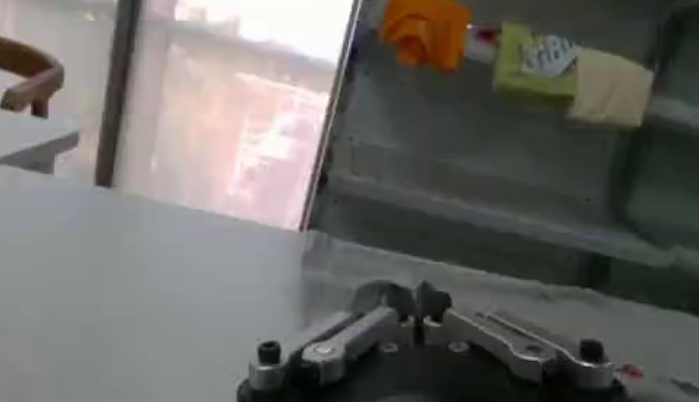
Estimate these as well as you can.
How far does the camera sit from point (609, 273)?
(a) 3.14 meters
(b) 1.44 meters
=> (b)
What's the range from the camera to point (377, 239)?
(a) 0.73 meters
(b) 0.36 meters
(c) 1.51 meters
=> (c)
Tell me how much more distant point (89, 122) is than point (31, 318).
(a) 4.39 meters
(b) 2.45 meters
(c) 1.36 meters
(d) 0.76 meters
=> (c)
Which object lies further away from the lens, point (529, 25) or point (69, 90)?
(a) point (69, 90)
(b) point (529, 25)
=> (a)
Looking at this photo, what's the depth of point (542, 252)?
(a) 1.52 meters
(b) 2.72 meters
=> (a)
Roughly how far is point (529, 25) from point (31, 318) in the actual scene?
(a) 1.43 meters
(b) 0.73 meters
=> (a)
